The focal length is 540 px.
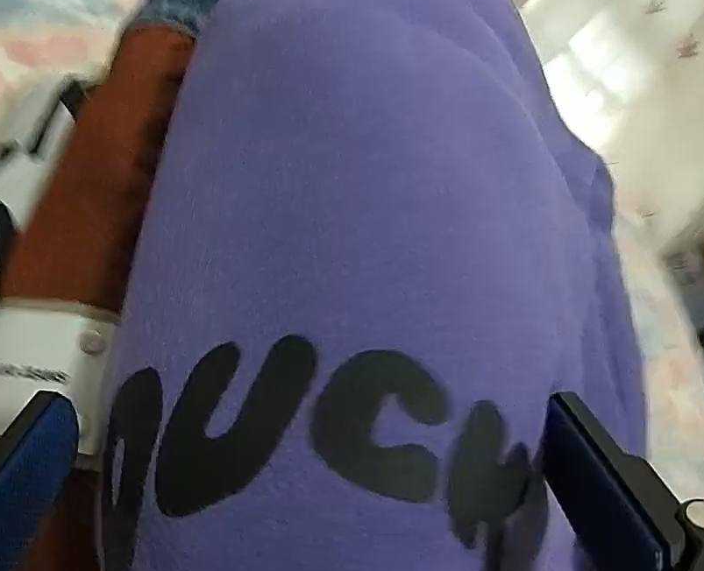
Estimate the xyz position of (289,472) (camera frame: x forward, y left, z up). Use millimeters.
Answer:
(85, 10, -31)

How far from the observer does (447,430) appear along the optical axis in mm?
90

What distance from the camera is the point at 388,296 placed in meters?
0.099

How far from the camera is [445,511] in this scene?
84 mm

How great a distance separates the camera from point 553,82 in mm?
1085

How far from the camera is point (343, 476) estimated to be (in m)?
0.084

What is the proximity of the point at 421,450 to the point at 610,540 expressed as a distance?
0.038m

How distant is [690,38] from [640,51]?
136mm

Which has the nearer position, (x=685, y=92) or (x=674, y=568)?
(x=674, y=568)

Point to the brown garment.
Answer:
(103, 193)

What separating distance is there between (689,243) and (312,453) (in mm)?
1401

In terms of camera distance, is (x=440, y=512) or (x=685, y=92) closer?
(x=440, y=512)

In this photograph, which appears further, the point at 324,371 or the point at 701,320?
the point at 701,320

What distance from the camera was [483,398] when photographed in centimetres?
9.4

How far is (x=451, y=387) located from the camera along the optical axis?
93mm

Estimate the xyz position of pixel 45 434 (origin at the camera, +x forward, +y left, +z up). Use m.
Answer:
(0.089, 0.057, -0.030)

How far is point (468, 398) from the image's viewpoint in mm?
93

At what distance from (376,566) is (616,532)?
0.040m
